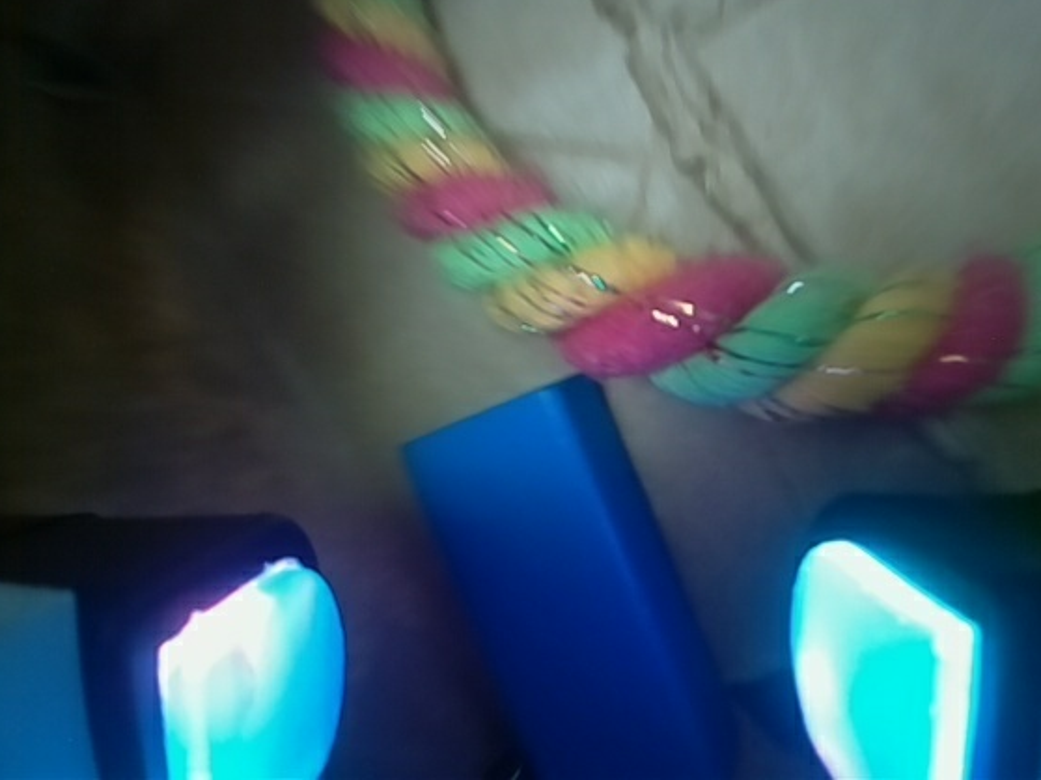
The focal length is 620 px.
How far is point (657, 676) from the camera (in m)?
0.088
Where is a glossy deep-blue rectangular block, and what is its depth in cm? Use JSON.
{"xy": [573, 601], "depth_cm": 9.2}
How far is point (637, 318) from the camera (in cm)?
7.2
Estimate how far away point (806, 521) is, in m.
0.096
